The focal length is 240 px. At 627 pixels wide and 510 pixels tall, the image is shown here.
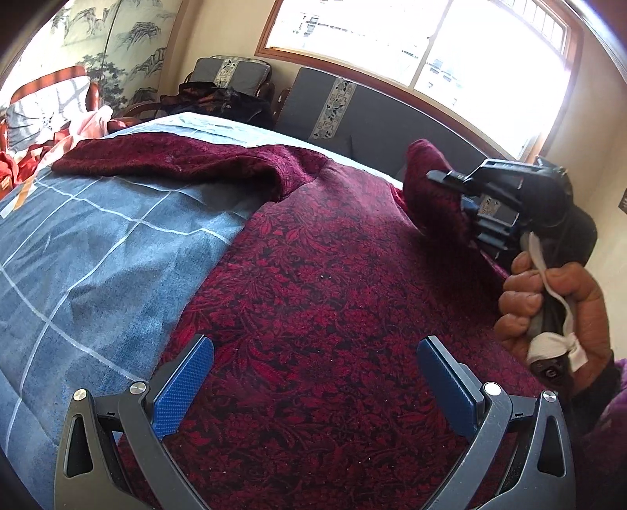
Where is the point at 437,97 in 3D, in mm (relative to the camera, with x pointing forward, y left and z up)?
(1133, -797, 1081)

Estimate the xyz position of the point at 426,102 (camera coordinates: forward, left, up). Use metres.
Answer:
(1.080, -0.663, 0.953)

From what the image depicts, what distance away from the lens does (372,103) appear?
3.432 ft

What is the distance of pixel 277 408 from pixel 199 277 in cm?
11.0

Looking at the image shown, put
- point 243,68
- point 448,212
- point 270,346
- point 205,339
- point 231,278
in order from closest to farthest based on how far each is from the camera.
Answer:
point 205,339 < point 270,346 < point 231,278 < point 448,212 < point 243,68

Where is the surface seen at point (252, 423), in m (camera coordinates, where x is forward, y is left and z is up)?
(0.094, 0.029, -0.076)

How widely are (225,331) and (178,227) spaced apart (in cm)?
12.4

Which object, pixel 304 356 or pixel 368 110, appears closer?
pixel 304 356

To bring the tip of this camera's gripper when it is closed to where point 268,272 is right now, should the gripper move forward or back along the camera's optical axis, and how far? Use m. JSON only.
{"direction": "forward", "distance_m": 0.036}

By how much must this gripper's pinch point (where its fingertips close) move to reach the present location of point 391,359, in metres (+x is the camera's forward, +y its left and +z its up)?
(0.011, -0.050, -0.027)

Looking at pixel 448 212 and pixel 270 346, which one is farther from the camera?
pixel 448 212

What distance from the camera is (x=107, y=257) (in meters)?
0.143

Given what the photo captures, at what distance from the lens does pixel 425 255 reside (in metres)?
0.253

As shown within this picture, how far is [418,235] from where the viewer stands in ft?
0.939

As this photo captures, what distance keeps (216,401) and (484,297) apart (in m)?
0.289

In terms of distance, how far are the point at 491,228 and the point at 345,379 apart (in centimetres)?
21.2

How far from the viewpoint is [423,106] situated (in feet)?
3.573

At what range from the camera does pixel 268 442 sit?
3.50 inches

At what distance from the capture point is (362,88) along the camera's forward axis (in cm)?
102.2

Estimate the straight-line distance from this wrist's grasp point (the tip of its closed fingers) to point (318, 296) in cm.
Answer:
3.4

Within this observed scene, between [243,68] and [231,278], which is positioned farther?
[243,68]

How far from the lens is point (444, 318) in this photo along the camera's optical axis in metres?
0.187

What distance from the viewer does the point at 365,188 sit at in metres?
0.329

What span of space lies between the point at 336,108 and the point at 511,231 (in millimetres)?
1236

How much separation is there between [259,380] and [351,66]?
5.323 ft

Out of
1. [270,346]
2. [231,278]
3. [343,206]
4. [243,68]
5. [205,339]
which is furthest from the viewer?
[243,68]

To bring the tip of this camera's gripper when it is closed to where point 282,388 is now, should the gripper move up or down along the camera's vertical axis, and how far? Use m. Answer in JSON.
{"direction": "down", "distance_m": 0.029}
